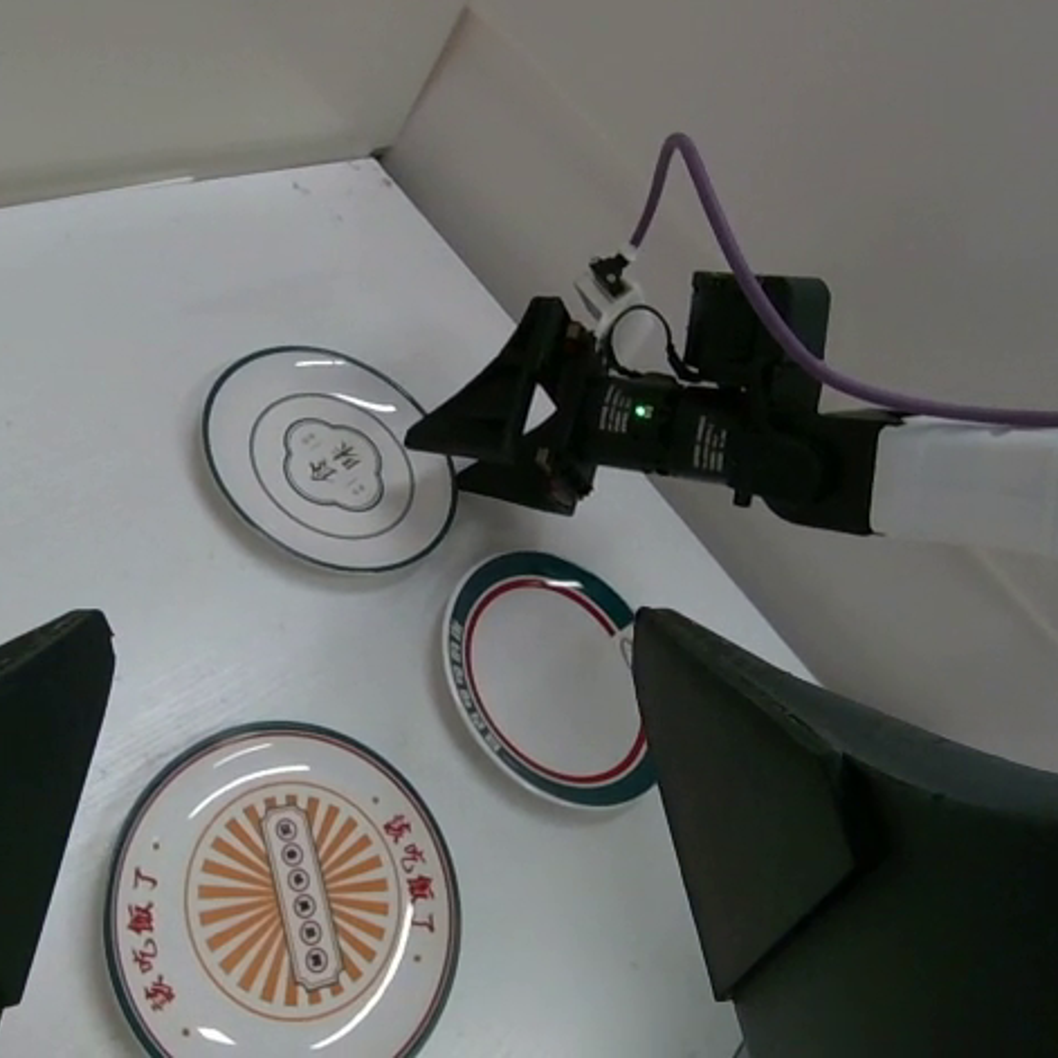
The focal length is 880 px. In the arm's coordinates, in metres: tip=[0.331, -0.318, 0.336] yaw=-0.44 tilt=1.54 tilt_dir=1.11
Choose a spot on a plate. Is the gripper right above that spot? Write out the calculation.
Plate: at (286, 922)
Where the gripper would land: (79, 969)
Gap right in the picture ≈ 0.091 m
Gap up in the picture ≈ 0.027 m
Picture right, in the arm's axes = (cos(yaw), sin(yaw)) = (cos(-0.44), sin(-0.44)) = (0.905, -0.426)
Picture up, in the arm's axes = (-sin(yaw), cos(yaw)) = (0.426, 0.905)
Move = gap right × picture right + gap up × picture up = 0.091 × (0.905, -0.426) + 0.027 × (0.426, 0.905) = (0.094, -0.014) m
Target = tip + move = (0.331, -0.318) + (0.094, -0.014) = (0.425, -0.332) m
Length of the move = √(0.094² + (-0.014)²) = 0.095 m
Lined up (within 0.02 m)? 0.095 ≥ 0.02, so no
